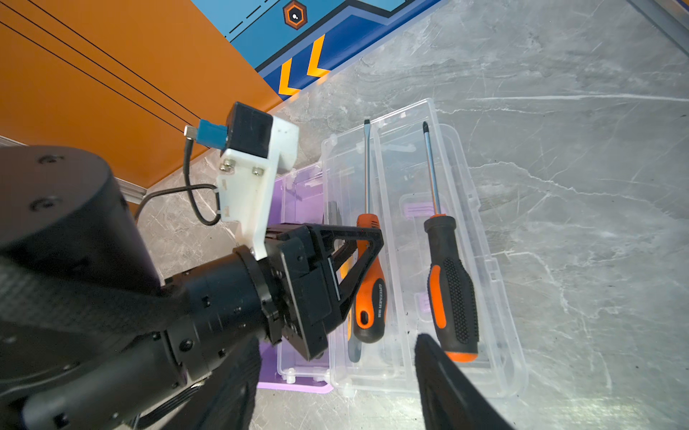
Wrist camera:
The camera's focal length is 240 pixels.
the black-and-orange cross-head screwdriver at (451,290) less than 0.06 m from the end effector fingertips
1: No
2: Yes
1: No
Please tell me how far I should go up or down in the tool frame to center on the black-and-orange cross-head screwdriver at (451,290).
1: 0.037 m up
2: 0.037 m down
2: 0.037 m down
